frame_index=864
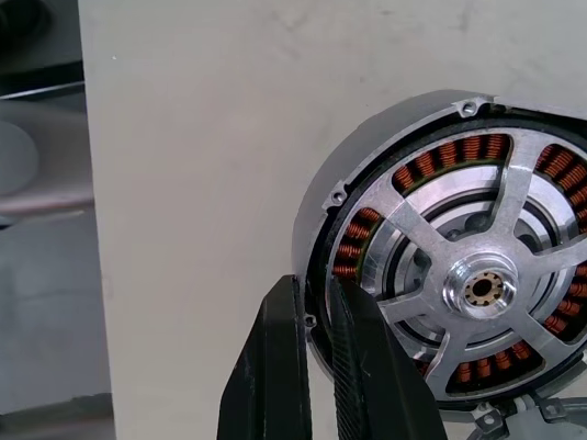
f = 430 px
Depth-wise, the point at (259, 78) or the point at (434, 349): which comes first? The point at (434, 349), I think.
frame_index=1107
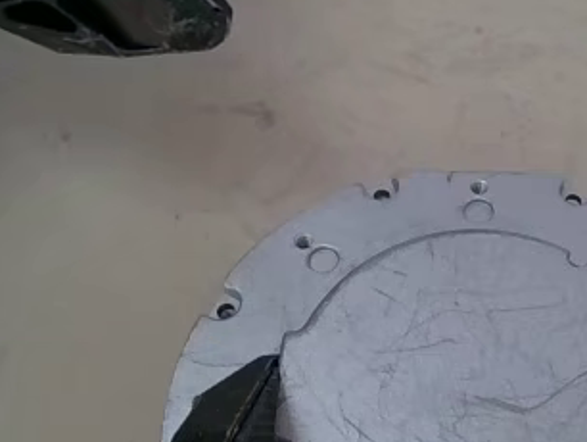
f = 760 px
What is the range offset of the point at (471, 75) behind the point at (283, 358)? My estimate is 3.3 inches.
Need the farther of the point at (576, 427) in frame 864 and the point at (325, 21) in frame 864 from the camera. The point at (325, 21) in frame 864 sits farther back.
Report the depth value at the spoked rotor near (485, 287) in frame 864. That's 3.8 inches.
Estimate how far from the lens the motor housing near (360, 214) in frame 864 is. About 3.8 inches from the camera.
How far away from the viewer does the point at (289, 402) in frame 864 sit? About 2.5 inches.
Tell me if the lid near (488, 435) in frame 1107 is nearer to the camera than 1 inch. Nope.
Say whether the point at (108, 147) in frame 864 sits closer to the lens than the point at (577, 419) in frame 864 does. Nope.
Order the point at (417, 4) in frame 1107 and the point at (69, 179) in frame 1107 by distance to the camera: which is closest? I'd say the point at (69, 179) in frame 1107.
